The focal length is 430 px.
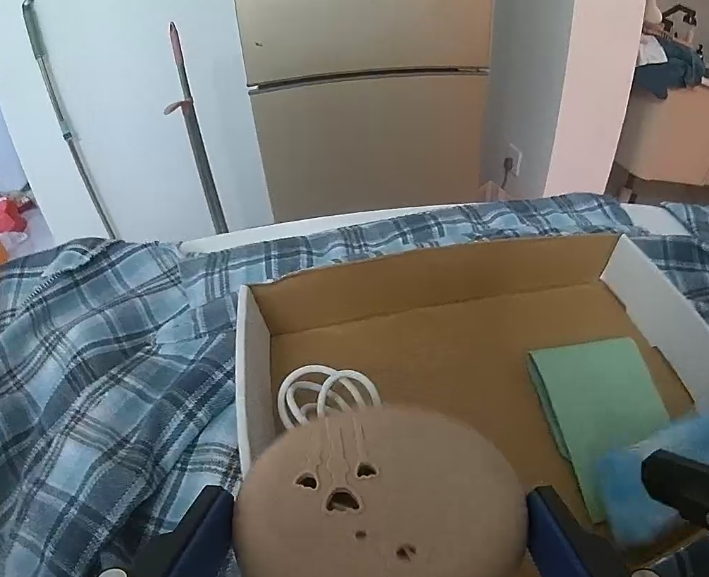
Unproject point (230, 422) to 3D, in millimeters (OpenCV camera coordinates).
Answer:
(-62, 64, 200)

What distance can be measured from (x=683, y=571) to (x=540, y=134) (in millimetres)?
1247

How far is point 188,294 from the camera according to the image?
279 mm

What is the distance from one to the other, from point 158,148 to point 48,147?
430mm

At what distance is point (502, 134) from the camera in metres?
1.387

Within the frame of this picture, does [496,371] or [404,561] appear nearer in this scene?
[404,561]

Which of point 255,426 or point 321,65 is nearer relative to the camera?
point 255,426

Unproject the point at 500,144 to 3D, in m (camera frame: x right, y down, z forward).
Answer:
(0.495, -0.520, 1.404)

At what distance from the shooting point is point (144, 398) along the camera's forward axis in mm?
205

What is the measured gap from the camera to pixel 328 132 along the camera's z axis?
3.022 ft

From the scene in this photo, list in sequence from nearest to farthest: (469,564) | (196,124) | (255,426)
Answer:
1. (469,564)
2. (255,426)
3. (196,124)

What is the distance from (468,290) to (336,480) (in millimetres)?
171

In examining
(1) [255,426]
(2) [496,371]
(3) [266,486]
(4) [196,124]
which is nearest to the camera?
(3) [266,486]

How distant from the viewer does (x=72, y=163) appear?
1.271m

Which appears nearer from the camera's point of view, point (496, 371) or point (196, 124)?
point (496, 371)

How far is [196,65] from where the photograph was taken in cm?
119.1

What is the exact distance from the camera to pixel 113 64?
111.0cm

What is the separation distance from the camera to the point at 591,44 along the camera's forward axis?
0.886 metres

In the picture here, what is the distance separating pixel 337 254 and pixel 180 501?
0.615ft

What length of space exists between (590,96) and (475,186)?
1.452 ft

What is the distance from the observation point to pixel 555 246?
24.7 centimetres

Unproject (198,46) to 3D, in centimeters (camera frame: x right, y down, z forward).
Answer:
(-48.8, -78.2, 115.3)

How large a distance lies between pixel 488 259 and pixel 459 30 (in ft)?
2.602
